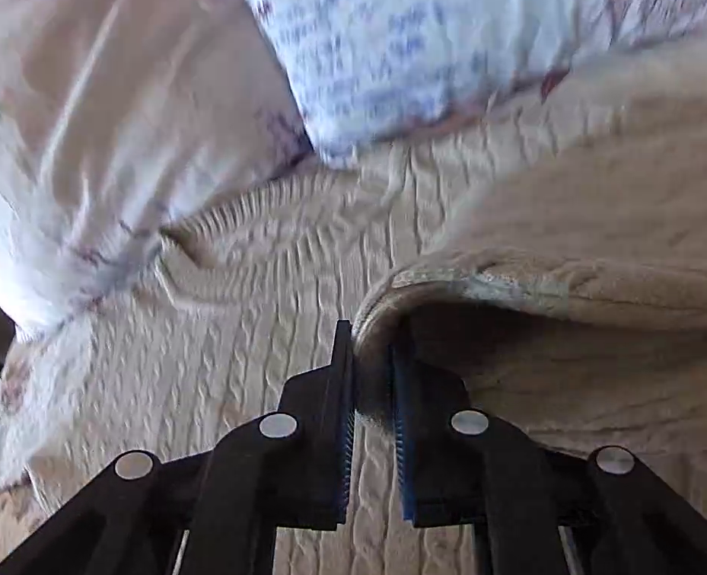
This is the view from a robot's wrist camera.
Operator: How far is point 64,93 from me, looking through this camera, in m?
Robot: I'd say 0.249 metres.
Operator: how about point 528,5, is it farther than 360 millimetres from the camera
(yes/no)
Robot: No
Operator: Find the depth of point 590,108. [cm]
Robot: Close to 17.8 centimetres.
